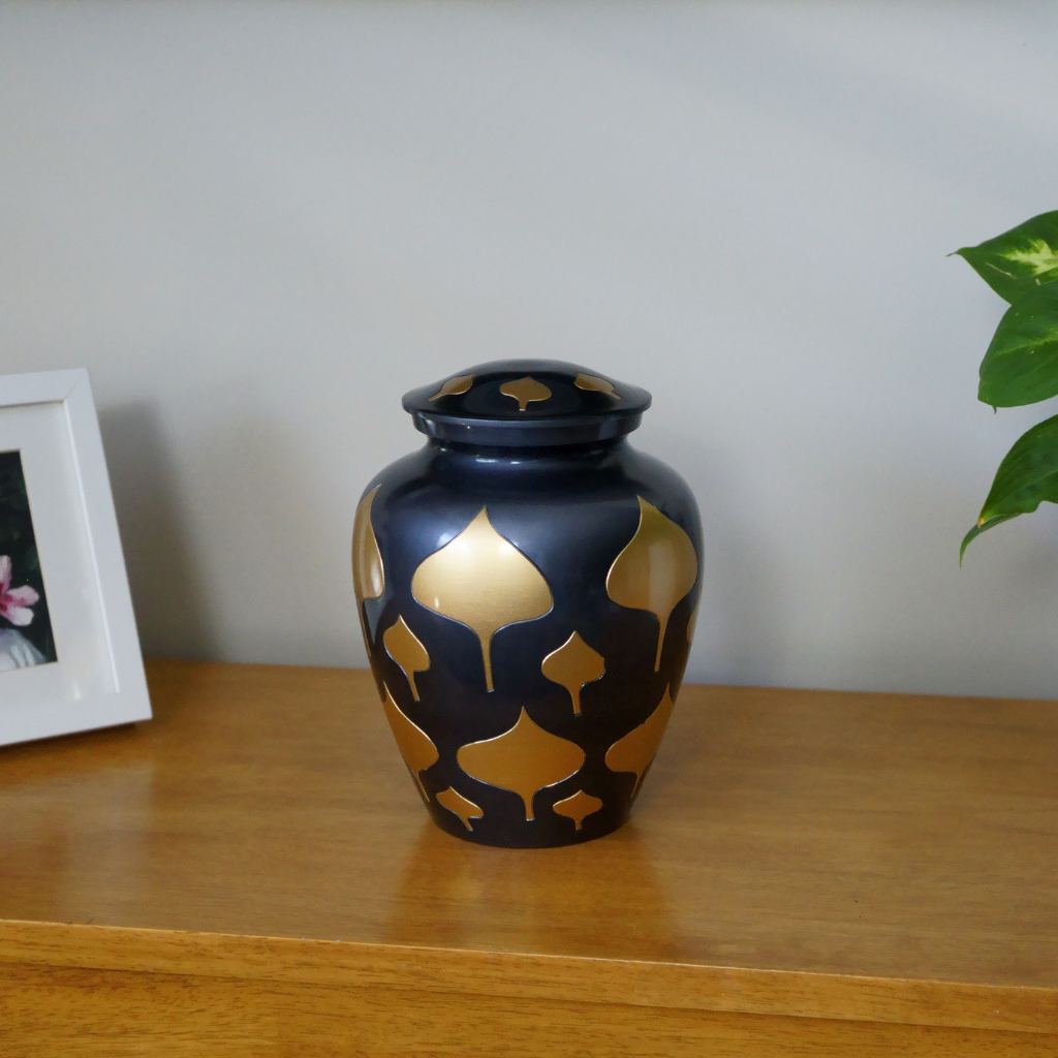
The physical width of the black urn comes out to 7.0 inches.
Judging from the image, the black urn is about 10.1 inches long.
Looking through the camera, the black urn is about 30.4 inches away.
Physically, the urn lid is about 5.1 inches in length.
